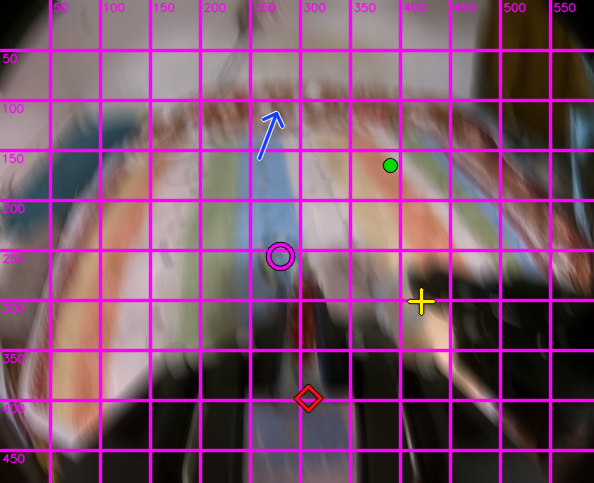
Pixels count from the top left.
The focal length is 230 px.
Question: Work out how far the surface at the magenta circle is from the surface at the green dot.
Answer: Approx. 41.3 cm

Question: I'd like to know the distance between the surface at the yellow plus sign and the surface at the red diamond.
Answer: Approx. 18.5 cm

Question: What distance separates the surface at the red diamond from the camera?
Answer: Approx. 22.8 cm

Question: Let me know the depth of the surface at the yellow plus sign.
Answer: Approx. 13.9 cm

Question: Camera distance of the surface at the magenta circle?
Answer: Approx. 36.8 cm

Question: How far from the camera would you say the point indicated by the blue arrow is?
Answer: Approx. 74.3 cm

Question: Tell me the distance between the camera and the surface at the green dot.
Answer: Approx. 56.3 cm

